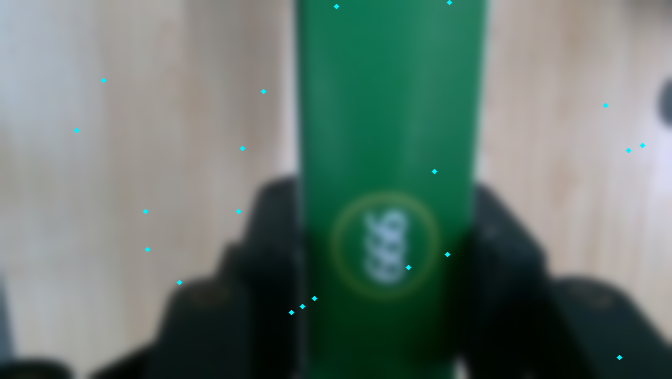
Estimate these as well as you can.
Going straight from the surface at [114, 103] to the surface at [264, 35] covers 10.9 centimeters.
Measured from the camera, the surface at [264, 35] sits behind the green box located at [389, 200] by 24.6 centimeters.
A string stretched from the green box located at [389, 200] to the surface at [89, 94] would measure 30.2 centimeters.
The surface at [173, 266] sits 35.7 centimeters from the camera.
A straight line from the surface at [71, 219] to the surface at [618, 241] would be 41.9 centimeters long.
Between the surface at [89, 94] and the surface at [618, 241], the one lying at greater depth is the surface at [618, 241].
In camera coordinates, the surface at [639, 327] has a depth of 6.6 centimeters.
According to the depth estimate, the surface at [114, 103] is 32.5 centimeters from the camera.
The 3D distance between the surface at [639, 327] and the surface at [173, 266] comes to 33.4 centimeters.
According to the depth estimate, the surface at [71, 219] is 33.9 centimeters from the camera.
